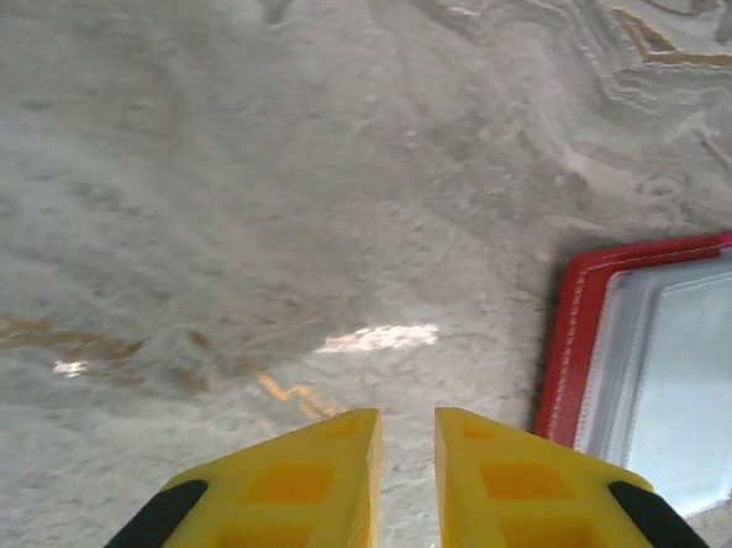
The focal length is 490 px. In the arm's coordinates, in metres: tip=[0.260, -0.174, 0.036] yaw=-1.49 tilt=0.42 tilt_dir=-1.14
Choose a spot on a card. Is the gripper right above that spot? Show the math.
Card: pixel (710, 377)
Going straight down, the gripper lands at: (367, 371)
Error right in the picture ≈ 0.107 m
Error up in the picture ≈ -0.021 m
Picture right, in the arm's axes = (cos(yaw), sin(yaw)) = (cos(-1.49), sin(-1.49)) = (0.081, -0.997)
Picture up, in the arm's axes = (-sin(yaw), cos(yaw)) = (0.997, 0.081)
Move = error right · picture right + error up · picture up = 0.107 · (0.081, -0.997) + (-0.021) · (0.997, 0.081) = (-0.012, -0.108) m
New position = tip + move = (0.260, -0.174) + (-0.012, -0.108) = (0.248, -0.282) m
Distance to move = √((-0.012)² + (-0.108)²) = 0.109 m
Lined up (within 0.02 m)? 0.109 ≥ 0.02, so no
